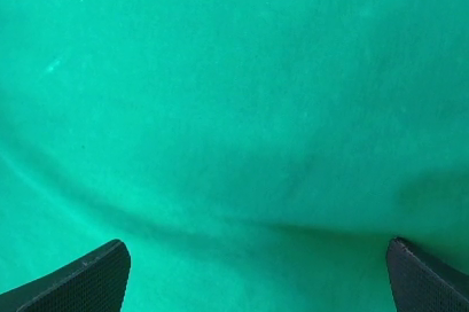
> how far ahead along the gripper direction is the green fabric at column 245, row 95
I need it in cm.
That'd be 5 cm.
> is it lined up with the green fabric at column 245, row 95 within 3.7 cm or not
Yes
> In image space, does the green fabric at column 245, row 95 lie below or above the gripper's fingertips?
The green fabric at column 245, row 95 appears above the gripper's fingertips in the camera image.
